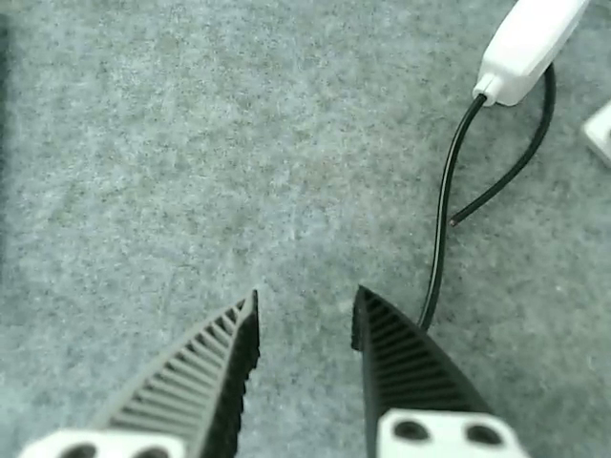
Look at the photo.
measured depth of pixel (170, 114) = 0.170 metres
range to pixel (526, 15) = 0.144 metres
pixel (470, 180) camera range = 0.161 metres
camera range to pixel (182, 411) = 0.080 metres
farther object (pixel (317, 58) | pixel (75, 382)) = pixel (317, 58)
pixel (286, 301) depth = 0.152 metres
